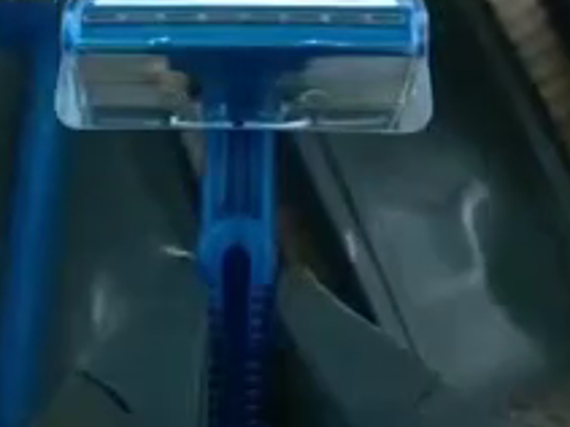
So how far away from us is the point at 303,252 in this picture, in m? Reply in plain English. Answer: Around 0.196 m.
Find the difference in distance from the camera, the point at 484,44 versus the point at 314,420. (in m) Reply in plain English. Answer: Roughly 0.207 m farther from the camera.
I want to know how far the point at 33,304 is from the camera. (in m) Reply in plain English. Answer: Looks like 0.208 m.
